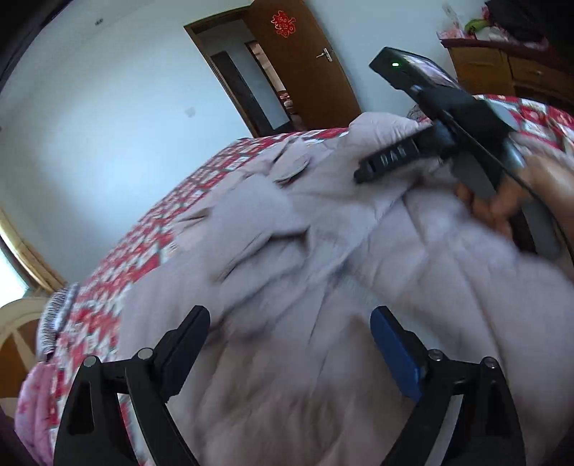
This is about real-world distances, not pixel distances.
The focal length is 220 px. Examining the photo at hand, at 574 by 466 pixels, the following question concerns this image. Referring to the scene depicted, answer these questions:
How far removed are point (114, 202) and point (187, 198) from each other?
1.655 meters

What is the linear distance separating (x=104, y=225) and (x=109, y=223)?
6.6 cm

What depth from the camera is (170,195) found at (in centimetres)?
92.7

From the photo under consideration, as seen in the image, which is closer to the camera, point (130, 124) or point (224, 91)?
point (130, 124)

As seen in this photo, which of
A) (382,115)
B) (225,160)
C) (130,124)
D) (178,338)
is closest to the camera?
(178,338)

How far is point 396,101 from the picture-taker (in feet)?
4.793

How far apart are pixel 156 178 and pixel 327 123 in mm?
1955

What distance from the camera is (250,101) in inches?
122.61

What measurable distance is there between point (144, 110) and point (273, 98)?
2567 millimetres

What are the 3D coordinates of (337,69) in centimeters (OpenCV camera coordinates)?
(43.7, -162.4, 150.3)

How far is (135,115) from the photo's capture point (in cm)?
140.5

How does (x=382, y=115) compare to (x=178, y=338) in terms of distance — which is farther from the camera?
(x=382, y=115)

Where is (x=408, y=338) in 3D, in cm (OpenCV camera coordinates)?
(4.9, 3.9, 7.4)

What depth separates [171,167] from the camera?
1.785 meters

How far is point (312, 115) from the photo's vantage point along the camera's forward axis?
2.313 meters

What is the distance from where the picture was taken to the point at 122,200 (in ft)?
5.275

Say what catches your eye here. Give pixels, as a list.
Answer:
- coat (287, 268)
- wooden dresser (502, 69)

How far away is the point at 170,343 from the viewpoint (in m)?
0.073
